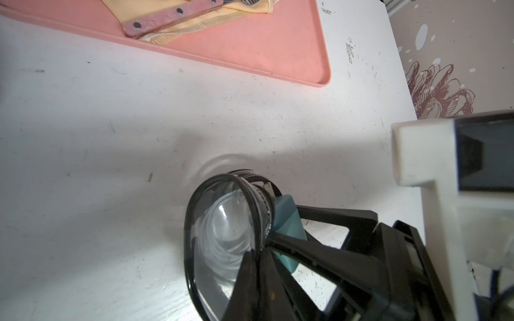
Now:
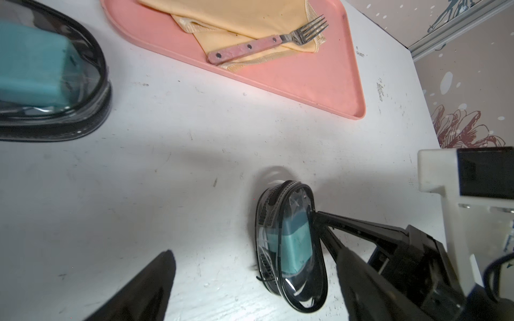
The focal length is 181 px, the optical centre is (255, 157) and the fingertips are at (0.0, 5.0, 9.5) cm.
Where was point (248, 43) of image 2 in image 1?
[178, 7]
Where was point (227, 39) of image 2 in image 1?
[151, 3]
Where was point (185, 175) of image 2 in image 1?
[109, 174]
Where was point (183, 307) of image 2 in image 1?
[123, 312]
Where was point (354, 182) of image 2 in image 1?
[319, 154]
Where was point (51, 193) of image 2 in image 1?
out of view
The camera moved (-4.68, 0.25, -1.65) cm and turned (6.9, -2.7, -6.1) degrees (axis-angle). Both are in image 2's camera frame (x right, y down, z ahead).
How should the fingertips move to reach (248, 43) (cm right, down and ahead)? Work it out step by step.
Match in image 1: (178, 7)
Lens distortion: small
Corrected for the turn = (178, 7) rotated by (-6.9, 2.7, 6.1) degrees = (207, 37)
Shift in x = 207 - 248 = -41 px
Pixels from centre = 207 - 255 = -48 px
Depth = (focal length * move right - pixels from centre * move ahead) / shift = (181 * (-4.68) - (-48) * (-1.65)) / (-41) = (-847.08 - 79.2) / (-41) = -926.28 / (-41) = 22.6 cm
Right of the camera ~ -0.9 cm
Down from the camera ~ -13.3 cm
From the fingertips = (right, down, depth) - fingertips = (-0.9, -13.3, 22.6) - (0.0, 5.0, 9.5) = (-0.9, -18.3, 13.1) cm
Between the fingers? no
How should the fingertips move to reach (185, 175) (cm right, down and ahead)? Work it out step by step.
Match in image 1: (109, 174)
Lens distortion: small
Corrected for the turn = (109, 174) rotated by (-6.9, 2.7, 6.1) degrees = (119, 180)
Shift in x = 119 - 185 = -66 px
Pixels from centre = 119 - 255 = -136 px
Depth = (focal length * move right - pixels from centre * move ahead) / shift = (181 * (-4.68) - (-136) * (-1.65)) / (-66) = (-847.08 - 224.4) / (-66) = -1071.48 / (-66) = 16.2 cm
Right of the camera = (x - centre x) * depth / focal length = (185 - 255) * 16.2 / 181 = -6.3 cm
Down from the camera = (y - centre y) * depth / focal length = (175 - 157) * 16.2 / 181 = 1.6 cm
From the fingertips = (right, down, depth) - fingertips = (-6.3, 1.6, 16.2) - (0.0, 5.0, 9.5) = (-6.3, -3.4, 6.7) cm
Between the fingers? no
